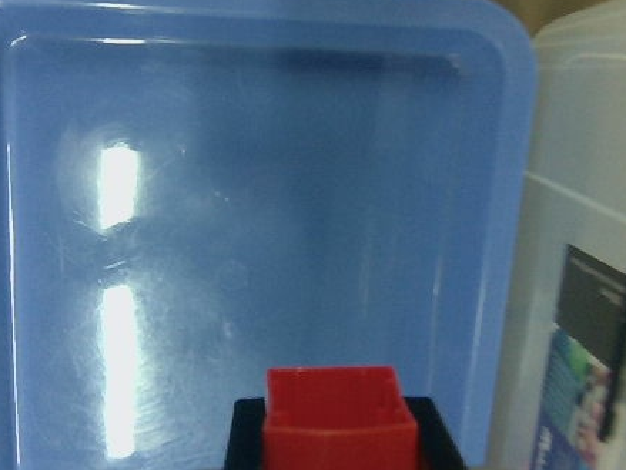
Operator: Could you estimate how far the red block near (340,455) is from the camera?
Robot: About 12.7 cm
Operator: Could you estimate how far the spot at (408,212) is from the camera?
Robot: About 33.2 cm
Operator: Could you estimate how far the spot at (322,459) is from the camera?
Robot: About 12.6 cm
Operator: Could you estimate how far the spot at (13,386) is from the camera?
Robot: About 32.1 cm
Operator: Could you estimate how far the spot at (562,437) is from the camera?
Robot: About 27.4 cm
